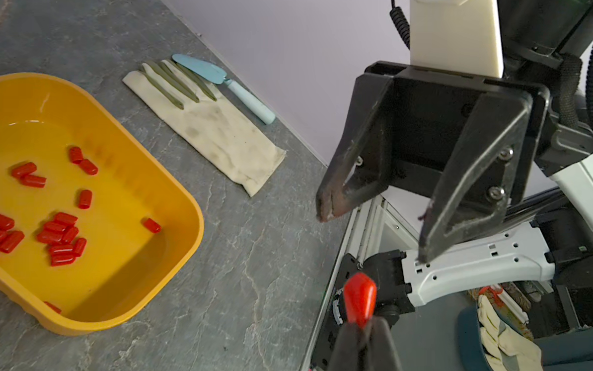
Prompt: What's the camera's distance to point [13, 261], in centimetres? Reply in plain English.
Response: Seen from the camera, point [13, 261] lies at a depth of 37.2 cm.

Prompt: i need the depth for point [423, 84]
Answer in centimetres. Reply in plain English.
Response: The z-distance from the camera to point [423, 84] is 13.9 cm.

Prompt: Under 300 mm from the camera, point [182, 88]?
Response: no

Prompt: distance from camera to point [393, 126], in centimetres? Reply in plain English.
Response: The estimated depth of point [393, 126] from the camera is 15.9 cm.

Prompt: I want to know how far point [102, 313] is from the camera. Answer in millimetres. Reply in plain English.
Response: The estimated depth of point [102, 313] from the camera is 387 mm.

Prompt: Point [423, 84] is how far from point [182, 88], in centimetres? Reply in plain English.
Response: In the real scene, point [182, 88] and point [423, 84] are separated by 50.8 cm, point to point.

